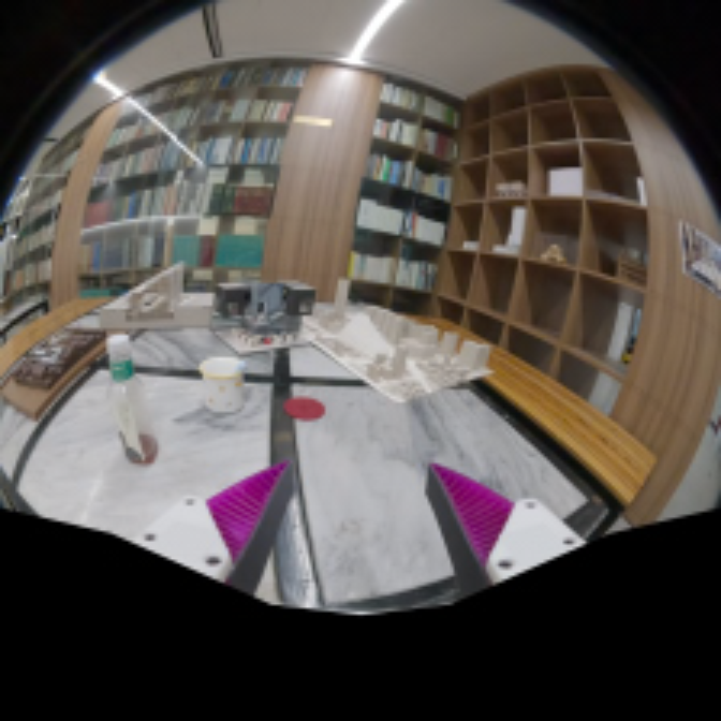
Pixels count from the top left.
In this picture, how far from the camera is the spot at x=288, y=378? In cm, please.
72.3
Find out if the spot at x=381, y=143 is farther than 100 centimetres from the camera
yes
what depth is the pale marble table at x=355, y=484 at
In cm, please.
41.3
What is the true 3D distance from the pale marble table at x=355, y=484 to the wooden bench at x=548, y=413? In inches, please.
36.5
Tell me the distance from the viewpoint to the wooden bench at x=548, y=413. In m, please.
0.935
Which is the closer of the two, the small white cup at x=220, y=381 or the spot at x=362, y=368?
small white cup at x=220, y=381
